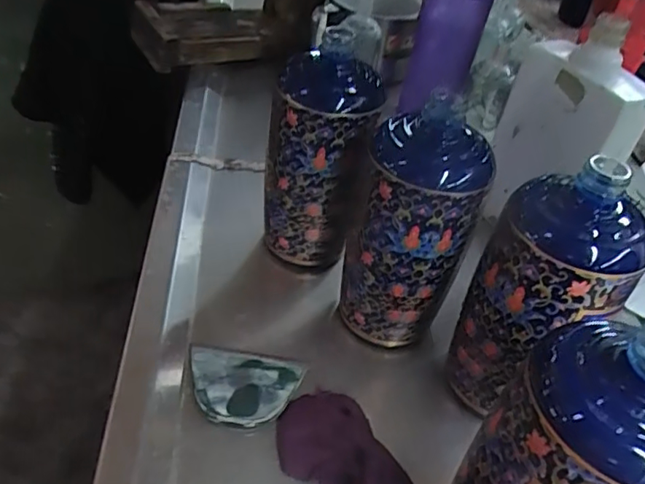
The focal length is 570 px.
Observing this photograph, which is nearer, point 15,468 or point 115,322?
point 15,468

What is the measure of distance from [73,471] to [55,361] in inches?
9.79

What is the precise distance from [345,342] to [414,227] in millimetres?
132

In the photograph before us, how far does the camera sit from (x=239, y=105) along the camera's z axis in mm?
725

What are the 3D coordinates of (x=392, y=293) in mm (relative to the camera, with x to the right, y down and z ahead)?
(48, 35, 391)

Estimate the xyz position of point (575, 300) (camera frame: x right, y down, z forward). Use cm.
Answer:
(13.8, 3.2, 31.1)

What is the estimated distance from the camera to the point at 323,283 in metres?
0.488

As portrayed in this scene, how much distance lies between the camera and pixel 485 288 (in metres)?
0.352

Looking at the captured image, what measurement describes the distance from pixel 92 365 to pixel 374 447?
871mm

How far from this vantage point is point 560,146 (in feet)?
1.581

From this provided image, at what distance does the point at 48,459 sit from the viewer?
928mm

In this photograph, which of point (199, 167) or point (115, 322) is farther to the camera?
point (115, 322)

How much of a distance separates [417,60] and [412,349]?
0.365 m

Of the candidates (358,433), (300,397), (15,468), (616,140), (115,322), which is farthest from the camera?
(115,322)

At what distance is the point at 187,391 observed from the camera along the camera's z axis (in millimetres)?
386

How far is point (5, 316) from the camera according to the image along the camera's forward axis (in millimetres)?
1167

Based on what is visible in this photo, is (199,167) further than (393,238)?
Yes

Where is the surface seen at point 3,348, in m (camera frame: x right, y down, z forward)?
(-0.607, 0.202, 1.084)

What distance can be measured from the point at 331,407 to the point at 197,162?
30.1 cm

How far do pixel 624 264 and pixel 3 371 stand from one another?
3.556ft

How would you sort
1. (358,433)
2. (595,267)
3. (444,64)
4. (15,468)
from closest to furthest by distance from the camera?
(595,267) < (358,433) < (444,64) < (15,468)

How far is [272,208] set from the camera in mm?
462

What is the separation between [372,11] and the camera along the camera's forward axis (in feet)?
2.335
